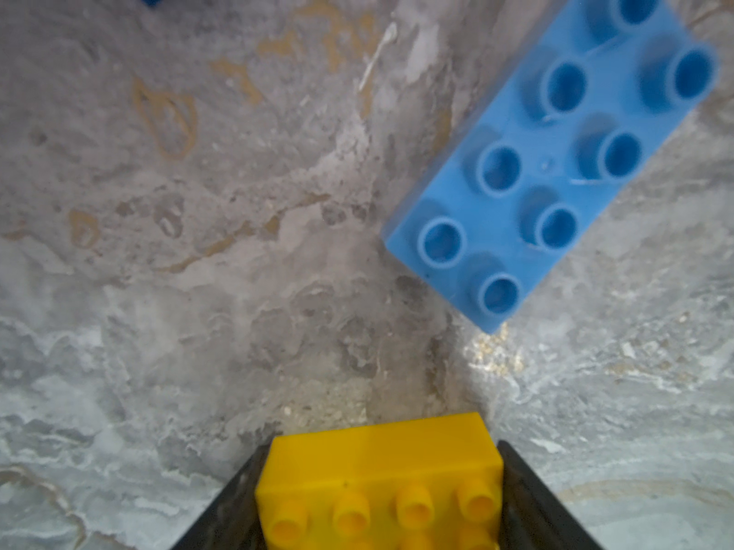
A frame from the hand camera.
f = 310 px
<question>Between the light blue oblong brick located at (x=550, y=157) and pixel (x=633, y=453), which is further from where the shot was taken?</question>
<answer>pixel (x=633, y=453)</answer>
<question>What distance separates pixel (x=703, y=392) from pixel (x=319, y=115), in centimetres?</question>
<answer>14.0</answer>
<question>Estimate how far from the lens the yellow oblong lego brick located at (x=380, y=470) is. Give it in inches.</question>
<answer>3.0</answer>
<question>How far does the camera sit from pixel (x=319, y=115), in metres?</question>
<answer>0.072</answer>
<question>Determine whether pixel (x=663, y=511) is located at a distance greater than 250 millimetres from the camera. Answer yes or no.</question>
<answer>no</answer>
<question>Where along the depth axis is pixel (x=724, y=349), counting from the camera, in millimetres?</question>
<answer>90</answer>
